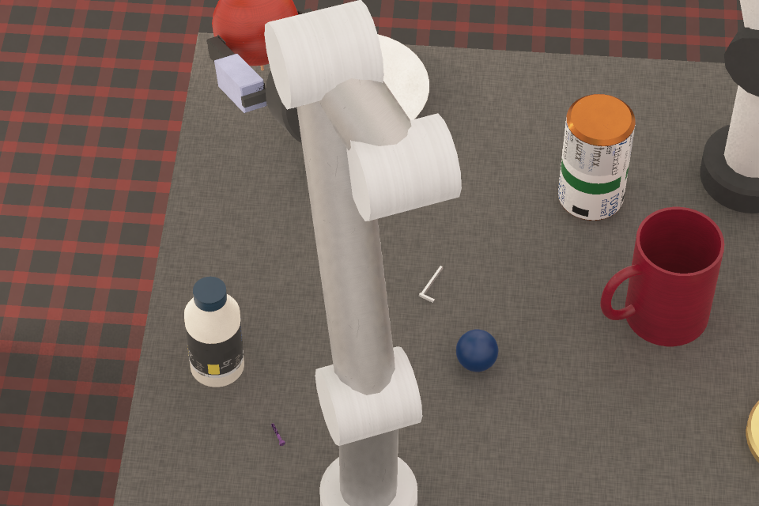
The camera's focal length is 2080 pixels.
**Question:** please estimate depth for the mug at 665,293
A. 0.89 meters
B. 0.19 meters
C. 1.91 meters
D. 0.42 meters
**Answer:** C. 1.91 meters

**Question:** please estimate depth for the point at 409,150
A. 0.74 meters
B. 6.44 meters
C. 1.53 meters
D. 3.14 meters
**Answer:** C. 1.53 meters

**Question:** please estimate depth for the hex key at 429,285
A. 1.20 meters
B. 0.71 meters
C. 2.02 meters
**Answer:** C. 2.02 meters

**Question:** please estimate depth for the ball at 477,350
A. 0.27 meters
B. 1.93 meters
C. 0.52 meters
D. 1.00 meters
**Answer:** B. 1.93 meters

